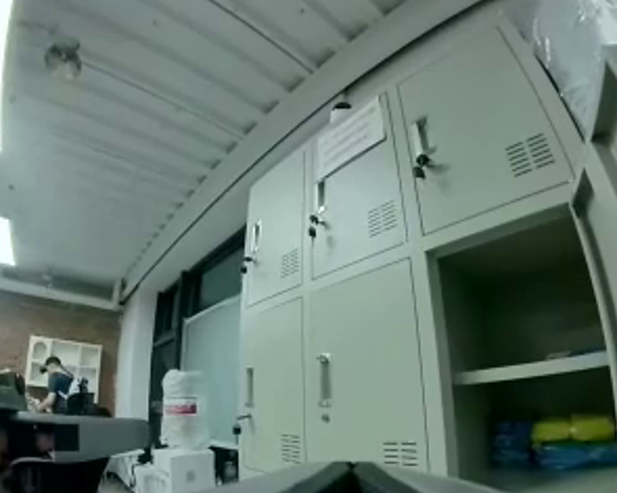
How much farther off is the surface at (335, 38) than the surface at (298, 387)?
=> 1013 millimeters
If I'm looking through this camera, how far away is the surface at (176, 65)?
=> 1800 millimeters
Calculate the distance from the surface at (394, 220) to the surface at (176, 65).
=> 1865 millimeters
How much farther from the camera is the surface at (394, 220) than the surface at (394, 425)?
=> 145 millimeters
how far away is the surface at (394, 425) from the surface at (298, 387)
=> 264 millimeters
